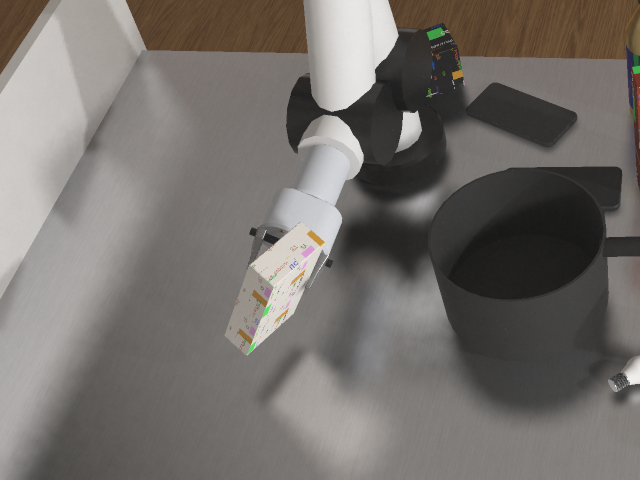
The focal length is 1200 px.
**Question:** Is the pot at (522, 259) in excess of 2.4 m from the lens?
(1) Yes (2) No
**Answer:** 2

**Question:** Which is nearer to us in this shot, the phone at (522, 114) or the bulb at (626, 375)?
(1) the phone (2) the bulb
**Answer:** 2

**Question:** Could you estimate how far the box at (273, 287) is from the camera?
(1) 5.44 m (2) 3.35 m (3) 2.06 m (4) 1.27 m
**Answer:** 4

**Question:** How far from the spot at (517, 266) is the bulb at (626, 375)?
(1) 0.22 m (2) 1.03 m (3) 0.47 m
**Answer:** 1

